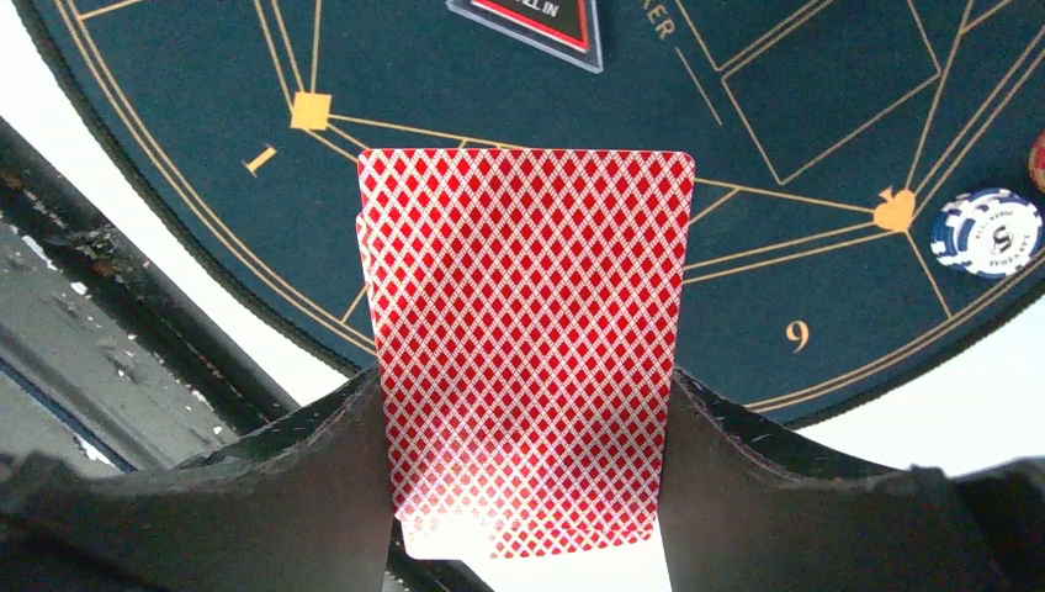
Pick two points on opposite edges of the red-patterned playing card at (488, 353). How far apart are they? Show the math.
True size: about 6.2 cm
Opposite edges: (377, 353), (673, 355)
Size in the image = sqrt((673 - 377)^2 + (355 - 353)^2) = 296 px
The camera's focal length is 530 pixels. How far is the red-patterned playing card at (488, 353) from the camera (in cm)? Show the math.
Depth = focal length * true size / size in the image = 530 * 6.2 / 296 = 11.1 cm
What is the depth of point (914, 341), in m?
0.28
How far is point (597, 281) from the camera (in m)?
0.11
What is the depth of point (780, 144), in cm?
25.3
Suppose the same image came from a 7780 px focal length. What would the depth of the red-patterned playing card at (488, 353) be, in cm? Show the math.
Depth = focal length * true size / size in the image = 7780 * 6.2 / 296 = 163.0 cm
